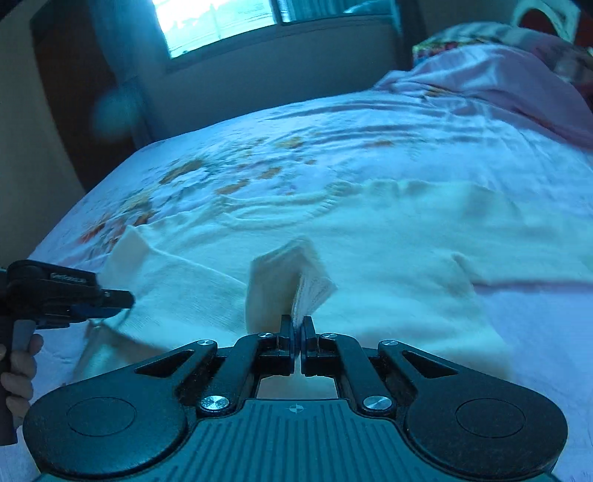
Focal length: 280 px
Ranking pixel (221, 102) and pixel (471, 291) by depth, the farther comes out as pixel (221, 102).
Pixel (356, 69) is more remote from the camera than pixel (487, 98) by 96.0 cm.
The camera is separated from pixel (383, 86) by 92.1 cm.
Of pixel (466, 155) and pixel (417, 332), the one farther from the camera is pixel (466, 155).
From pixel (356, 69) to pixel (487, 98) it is 124.8 cm.
